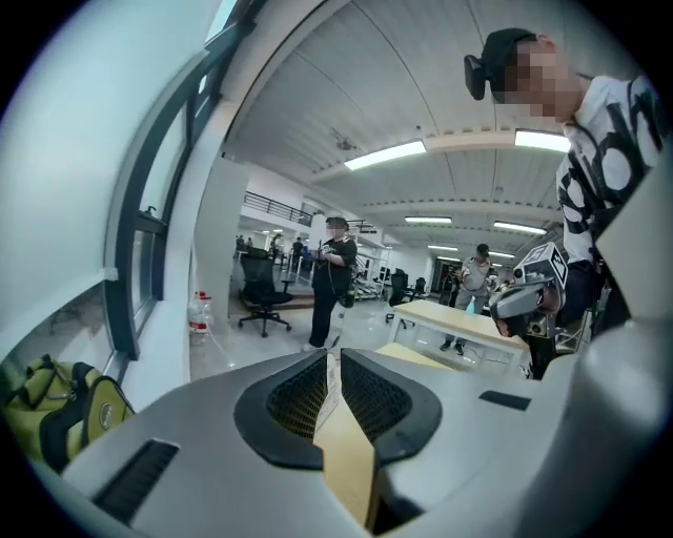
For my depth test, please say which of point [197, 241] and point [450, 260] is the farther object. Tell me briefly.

Out of point [197, 241] and point [450, 260], the one further from the camera is point [450, 260].

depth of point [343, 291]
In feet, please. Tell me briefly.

Measured from the camera, point [343, 291] is 5.4 feet away.

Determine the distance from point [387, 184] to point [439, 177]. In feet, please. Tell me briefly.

The distance of point [387, 184] from point [439, 177] is about 3.4 feet.

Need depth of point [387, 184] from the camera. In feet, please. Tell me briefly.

The depth of point [387, 184] is 9.8 feet.

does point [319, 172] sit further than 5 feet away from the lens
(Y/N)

Y.

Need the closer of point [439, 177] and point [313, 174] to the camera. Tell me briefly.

Looking at point [439, 177] and point [313, 174], the camera sits closer to point [439, 177].

